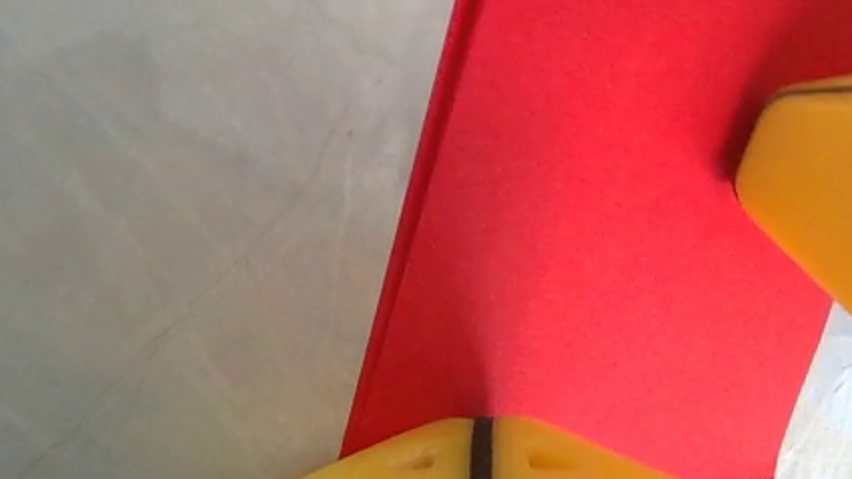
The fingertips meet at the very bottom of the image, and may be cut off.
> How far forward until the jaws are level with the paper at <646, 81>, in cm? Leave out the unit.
1.6
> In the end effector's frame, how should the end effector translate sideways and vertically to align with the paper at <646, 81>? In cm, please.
right 1.9, up 4.1
